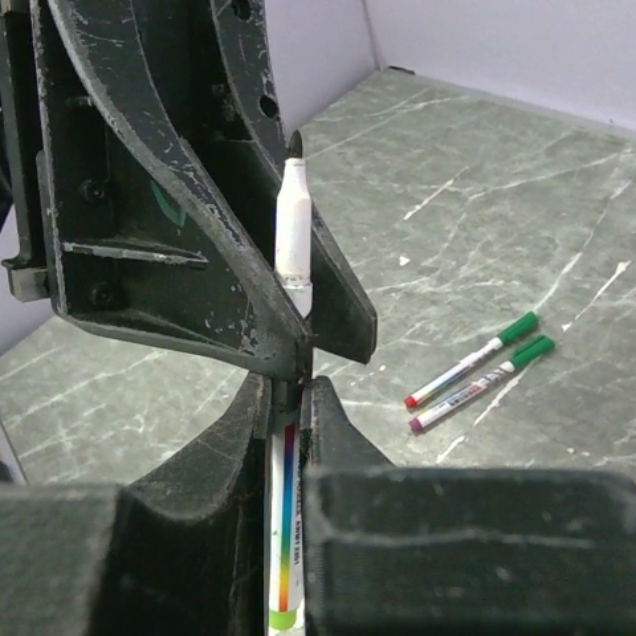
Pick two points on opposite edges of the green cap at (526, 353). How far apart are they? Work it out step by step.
True size ≈ 4.0 cm
Edge pixels: (511, 363), (551, 339)
Apparent size = √((551 − 511)² + (363 − 339)²) = 47 px
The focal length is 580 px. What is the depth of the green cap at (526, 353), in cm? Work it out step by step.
Distance from the camera = focal length × true size / apparent size = 580 × 4.0 / 47 = 49.4 cm
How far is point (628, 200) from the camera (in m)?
0.568
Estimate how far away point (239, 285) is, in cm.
13.7
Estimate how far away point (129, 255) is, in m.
0.155
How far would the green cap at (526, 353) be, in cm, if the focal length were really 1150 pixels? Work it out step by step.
Distance from the camera = focal length × true size / apparent size = 1150 × 4.0 / 47 = 97.9 cm
